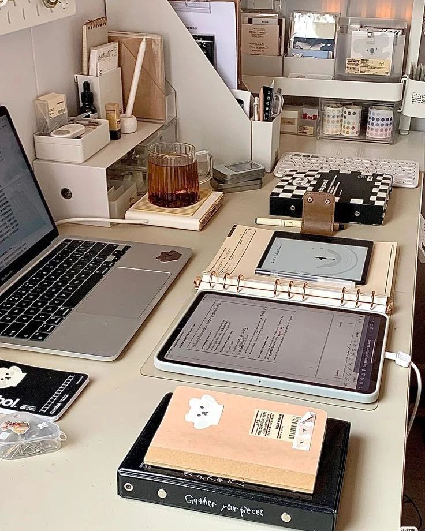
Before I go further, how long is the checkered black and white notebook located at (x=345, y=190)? 0.17m
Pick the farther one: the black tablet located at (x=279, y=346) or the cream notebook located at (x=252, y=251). the cream notebook
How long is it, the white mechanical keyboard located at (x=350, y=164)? 0.23m
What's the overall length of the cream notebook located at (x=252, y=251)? 0.24m
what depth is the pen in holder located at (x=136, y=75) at 1.67m
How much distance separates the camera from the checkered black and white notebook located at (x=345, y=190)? 1.55m
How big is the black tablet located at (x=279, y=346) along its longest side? 0.25m
